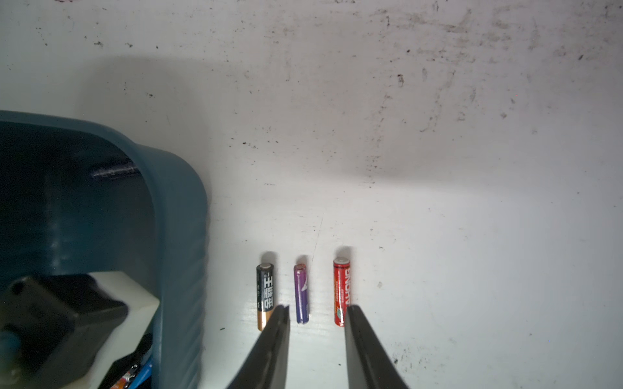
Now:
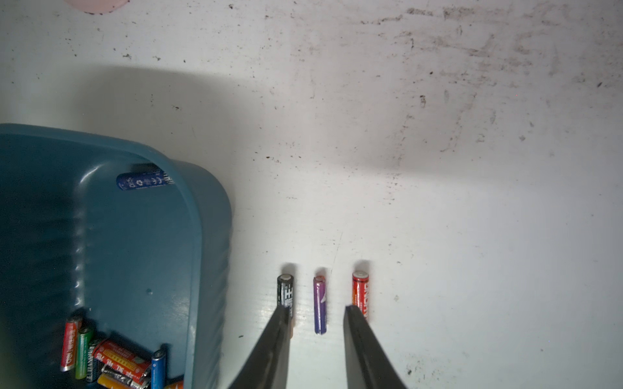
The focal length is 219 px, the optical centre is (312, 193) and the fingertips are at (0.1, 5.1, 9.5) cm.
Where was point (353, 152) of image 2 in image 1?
[331, 135]
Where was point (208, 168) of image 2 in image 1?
[182, 156]
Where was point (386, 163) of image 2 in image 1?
[365, 146]
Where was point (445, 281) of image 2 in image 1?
[429, 266]
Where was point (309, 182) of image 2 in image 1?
[287, 167]
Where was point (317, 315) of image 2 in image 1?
[298, 305]
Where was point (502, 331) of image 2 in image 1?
[489, 316]
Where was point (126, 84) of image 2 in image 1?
[98, 72]
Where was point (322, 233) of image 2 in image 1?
[302, 220]
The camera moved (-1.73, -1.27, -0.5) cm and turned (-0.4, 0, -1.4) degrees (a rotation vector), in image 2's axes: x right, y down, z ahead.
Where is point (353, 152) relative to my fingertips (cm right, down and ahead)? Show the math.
Same point in image 1: (331, 135)
Lens distortion: small
Without the rotation = (331, 135) rotated by (0.4, 0, 1.4) degrees = (332, 134)
Shift in x = 332 − 353 = -21 px
Pixels from centre = 332 − 312 = 20 px
Depth = (focal length × move right − pixels from centre × move ahead) / shift = (219 × (-1.73) − 20 × (-0.5)) / (-21) = (-378.87 − (-10)) / (-21) = -368.87 / (-21) = 17.6 cm
Right of the camera ≈ 3.3 cm
Down from the camera ≈ -3.1 cm
From the fingertips = (right, down, depth) − fingertips = (3.3, -3.1, 17.6) − (0.1, 5.1, 9.5) = (3.2, -8.2, 8.1) cm
Between the fingers? no
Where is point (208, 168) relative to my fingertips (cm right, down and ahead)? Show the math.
Same point in image 1: (182, 156)
Lens distortion: small
Without the rotation = (182, 156) rotated by (0.4, 0, 1.4) degrees = (183, 151)
Shift in x = 183 − 208 = -25 px
Pixels from centre = 183 − 312 = -129 px
Depth = (focal length × move right − pixels from centre × move ahead) / shift = (219 × (-1.73) − (-129) × (-0.5)) / (-25) = (-378.87 − 64.5) / (-25) = -443.37 / (-25) = 17.7 cm
Right of the camera = (x − centre x) × depth / focal length = (208 − 312) × 17.7 / 219 = -8.4 cm
Down from the camera = (y − centre y) × depth / focal length = (168 − 193) × 17.7 / 219 = -2.0 cm
From the fingertips = (right, down, depth) − fingertips = (-8.4, -2.0, 17.7) − (0.1, 5.1, 9.5) = (-8.5, -7.1, 8.2) cm
Between the fingers? no
